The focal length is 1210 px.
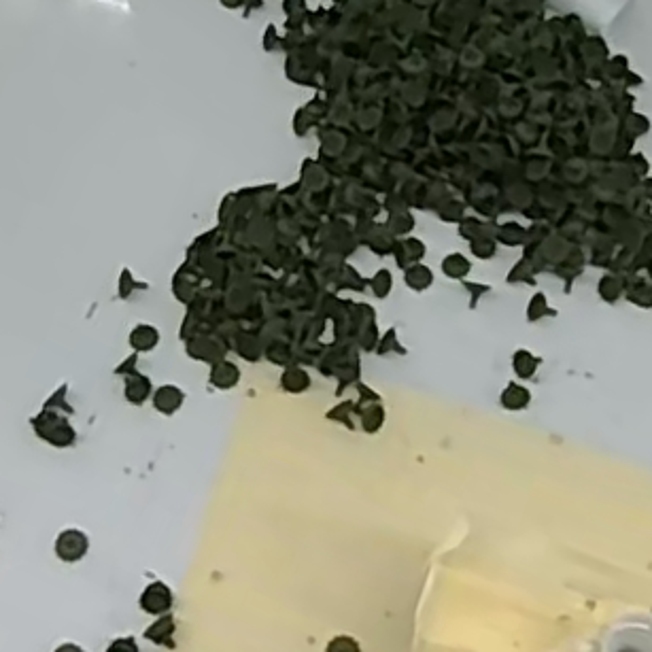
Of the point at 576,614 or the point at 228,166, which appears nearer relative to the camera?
the point at 576,614

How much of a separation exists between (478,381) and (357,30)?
10.6cm

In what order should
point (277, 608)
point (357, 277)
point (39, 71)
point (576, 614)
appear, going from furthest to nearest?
point (39, 71) → point (357, 277) → point (277, 608) → point (576, 614)

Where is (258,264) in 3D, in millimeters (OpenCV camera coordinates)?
(-17, -16, 306)

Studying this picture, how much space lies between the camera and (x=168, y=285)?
1.019ft

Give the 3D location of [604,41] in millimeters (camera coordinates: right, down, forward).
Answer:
(79, -81, 340)

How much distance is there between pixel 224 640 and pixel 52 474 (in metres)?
0.057

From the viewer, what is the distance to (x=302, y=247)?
0.311 m

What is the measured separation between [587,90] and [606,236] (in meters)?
0.041

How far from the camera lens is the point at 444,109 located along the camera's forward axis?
1.044 ft

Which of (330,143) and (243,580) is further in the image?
(330,143)

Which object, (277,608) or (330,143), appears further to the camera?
(330,143)

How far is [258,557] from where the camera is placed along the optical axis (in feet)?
0.918

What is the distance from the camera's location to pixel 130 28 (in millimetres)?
350

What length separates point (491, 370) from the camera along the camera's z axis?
0.298 meters

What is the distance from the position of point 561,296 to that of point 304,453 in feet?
0.252

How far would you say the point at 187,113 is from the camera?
336mm

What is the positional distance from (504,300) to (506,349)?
14 millimetres

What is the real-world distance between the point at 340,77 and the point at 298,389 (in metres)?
0.090

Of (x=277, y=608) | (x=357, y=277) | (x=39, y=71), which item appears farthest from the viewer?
(x=39, y=71)

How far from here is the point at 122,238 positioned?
12.42 inches

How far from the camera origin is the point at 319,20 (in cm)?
34.6

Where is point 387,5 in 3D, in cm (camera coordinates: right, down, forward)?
(1.7, -9.0, 33.5)
